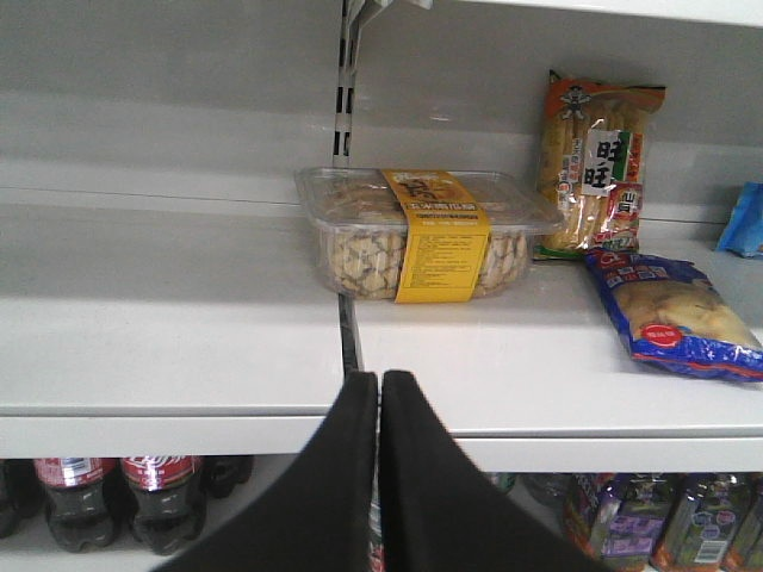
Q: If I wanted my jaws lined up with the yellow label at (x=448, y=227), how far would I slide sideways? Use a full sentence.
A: The left/right displacement of the yellow label at (x=448, y=227) relative to the tool tip is 6.0 centimetres right.
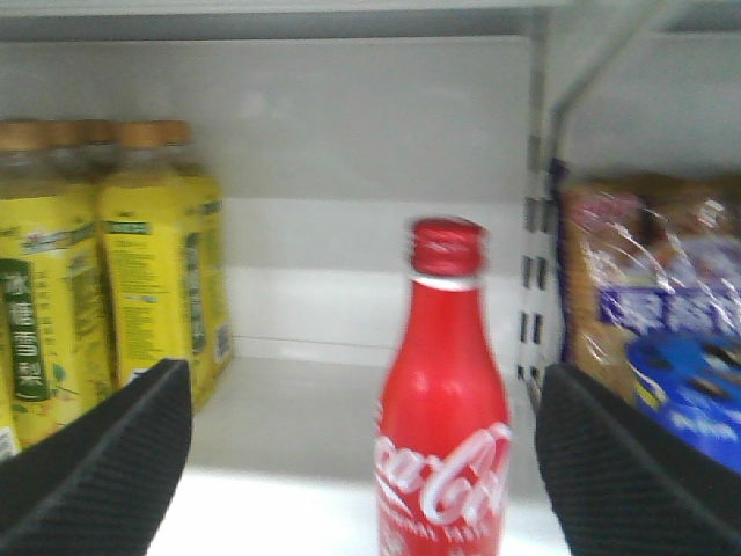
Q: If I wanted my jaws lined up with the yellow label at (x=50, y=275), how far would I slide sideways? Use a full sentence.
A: The left/right displacement of the yellow label at (x=50, y=275) relative to the tool tip is 19.6 centimetres left.
